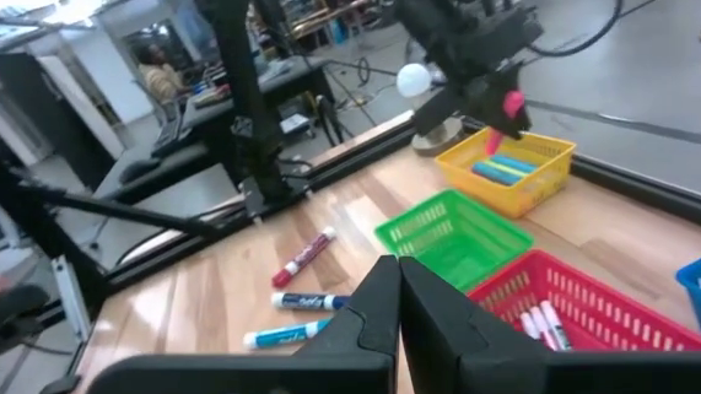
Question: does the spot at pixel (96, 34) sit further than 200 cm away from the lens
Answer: yes

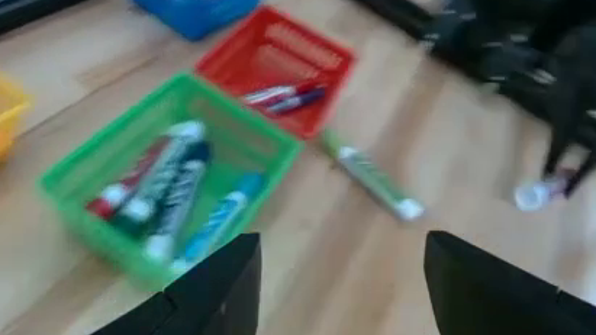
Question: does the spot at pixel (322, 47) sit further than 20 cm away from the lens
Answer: yes

